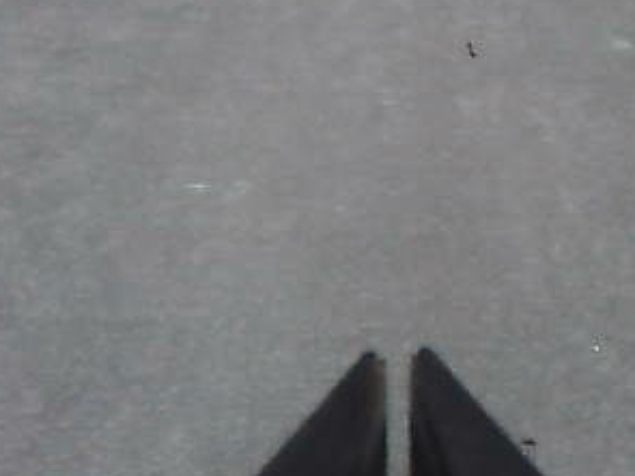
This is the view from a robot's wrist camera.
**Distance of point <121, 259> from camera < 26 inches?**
Yes

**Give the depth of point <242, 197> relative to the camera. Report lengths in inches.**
About 14.8 inches

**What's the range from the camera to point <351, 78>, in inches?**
About 17.7 inches

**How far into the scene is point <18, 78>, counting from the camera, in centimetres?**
About 45.3 centimetres

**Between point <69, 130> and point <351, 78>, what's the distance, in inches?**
About 5.0 inches

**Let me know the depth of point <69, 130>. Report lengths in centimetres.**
About 41.7 centimetres

